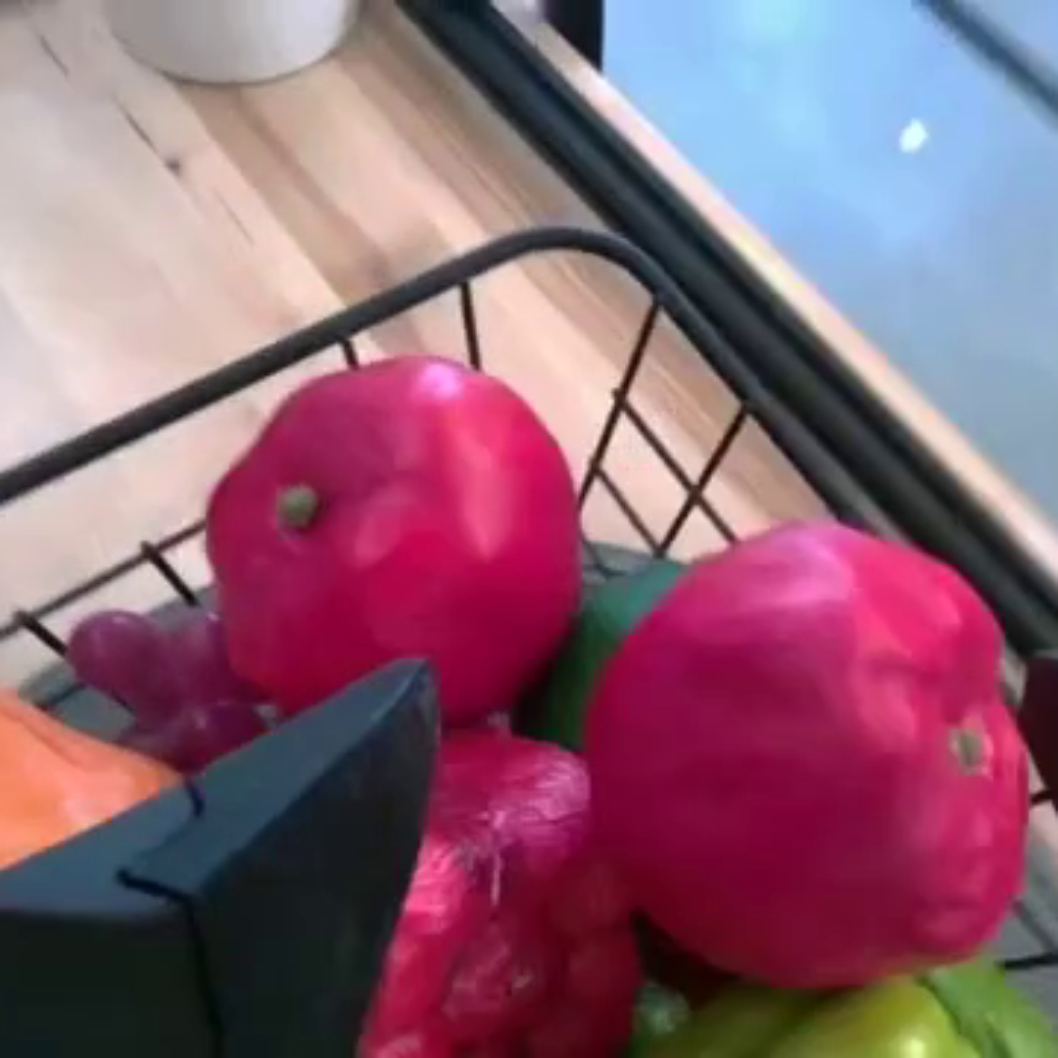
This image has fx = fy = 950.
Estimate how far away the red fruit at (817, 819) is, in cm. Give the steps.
Physical span: about 6.5 cm
Edges: (755, 540), (854, 981)
Span in the image = sqrt((854 - 755)^2 + (981 - 540)^2) = 452 px
Depth = focal length * physical span / span in the image = 950 * 6.5 / 452 = 13.7 cm
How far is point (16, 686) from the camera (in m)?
0.267
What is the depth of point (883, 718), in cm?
12.4
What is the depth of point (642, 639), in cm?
14.2
